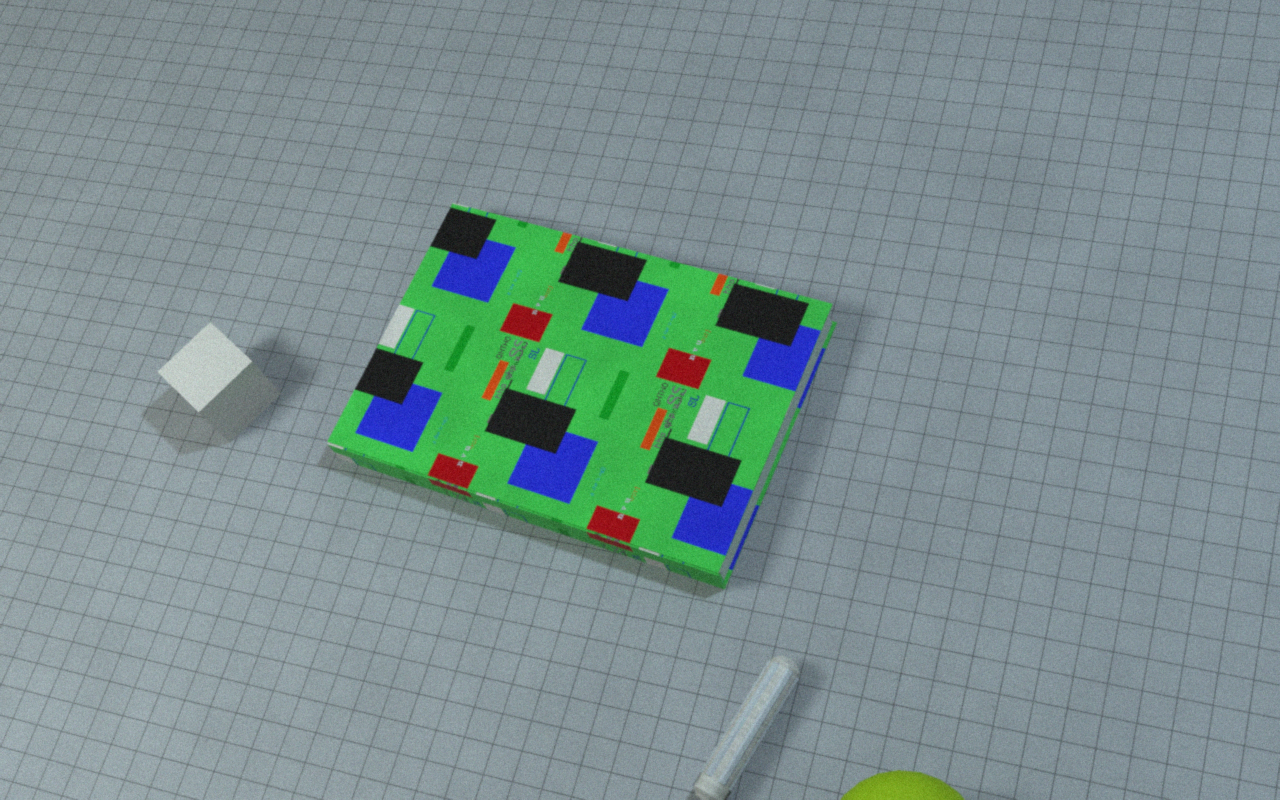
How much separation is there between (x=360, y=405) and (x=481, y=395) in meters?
0.066

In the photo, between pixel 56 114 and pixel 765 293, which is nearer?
pixel 765 293

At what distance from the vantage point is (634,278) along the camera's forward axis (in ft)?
2.875

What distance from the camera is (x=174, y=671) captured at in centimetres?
85.6

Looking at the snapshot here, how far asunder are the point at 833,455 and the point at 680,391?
0.082m

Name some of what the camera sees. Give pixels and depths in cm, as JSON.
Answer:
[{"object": "book", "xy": [588, 390], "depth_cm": 85.3}]

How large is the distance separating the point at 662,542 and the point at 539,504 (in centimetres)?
6.6

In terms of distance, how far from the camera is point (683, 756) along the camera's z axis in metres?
0.779

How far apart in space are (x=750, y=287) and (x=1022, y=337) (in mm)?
137

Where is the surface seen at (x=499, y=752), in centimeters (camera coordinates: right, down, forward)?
(-6.6, 16.6, 79.9)

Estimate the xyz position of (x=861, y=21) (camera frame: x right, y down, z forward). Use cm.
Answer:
(12.3, -21.0, 94.3)

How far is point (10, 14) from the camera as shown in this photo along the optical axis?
1.094 meters

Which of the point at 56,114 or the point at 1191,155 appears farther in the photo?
the point at 56,114

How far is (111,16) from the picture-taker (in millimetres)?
1073

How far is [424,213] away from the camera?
3.117 ft

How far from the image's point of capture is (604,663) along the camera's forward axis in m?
0.808

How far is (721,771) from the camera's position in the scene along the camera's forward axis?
75.7 cm

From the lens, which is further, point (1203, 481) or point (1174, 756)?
point (1203, 481)
